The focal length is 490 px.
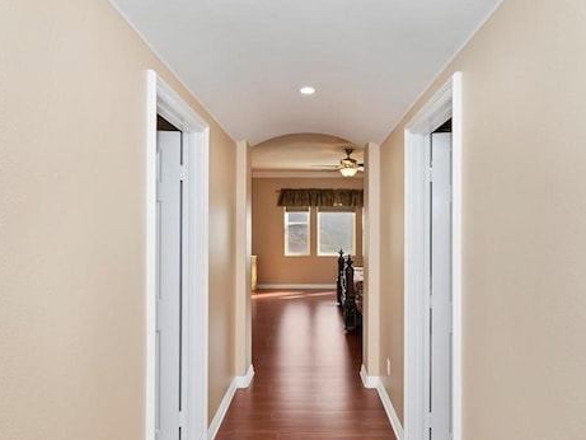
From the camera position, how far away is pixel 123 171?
1.78 metres

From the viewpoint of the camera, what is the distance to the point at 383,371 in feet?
13.7

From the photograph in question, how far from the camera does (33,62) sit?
1.21 meters

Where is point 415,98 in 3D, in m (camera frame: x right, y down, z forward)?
(0.71, -0.71, 2.81)

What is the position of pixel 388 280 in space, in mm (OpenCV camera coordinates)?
(772, 488, 3912)

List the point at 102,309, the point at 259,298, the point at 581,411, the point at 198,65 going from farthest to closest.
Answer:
1. the point at 259,298
2. the point at 198,65
3. the point at 102,309
4. the point at 581,411

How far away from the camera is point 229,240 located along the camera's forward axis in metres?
4.09

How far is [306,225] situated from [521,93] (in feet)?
31.1

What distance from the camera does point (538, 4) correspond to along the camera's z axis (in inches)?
51.6

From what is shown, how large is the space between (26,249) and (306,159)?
7705 mm

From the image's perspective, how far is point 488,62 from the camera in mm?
1691

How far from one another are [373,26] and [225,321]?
2.69 m

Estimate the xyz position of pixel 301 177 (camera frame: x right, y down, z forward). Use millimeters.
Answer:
(202, -943, 10798)

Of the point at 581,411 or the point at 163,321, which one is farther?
the point at 163,321

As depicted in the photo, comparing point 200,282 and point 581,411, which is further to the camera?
point 200,282

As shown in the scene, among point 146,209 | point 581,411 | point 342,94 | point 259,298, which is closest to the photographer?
point 581,411

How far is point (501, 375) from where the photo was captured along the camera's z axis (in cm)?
159

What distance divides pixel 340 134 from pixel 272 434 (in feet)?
8.21

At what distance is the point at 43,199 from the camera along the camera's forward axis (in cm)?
126

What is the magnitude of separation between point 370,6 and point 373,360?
11.1 feet

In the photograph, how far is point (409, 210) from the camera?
3.12 metres

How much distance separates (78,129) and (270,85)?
5.11 ft

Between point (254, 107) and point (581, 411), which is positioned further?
point (254, 107)
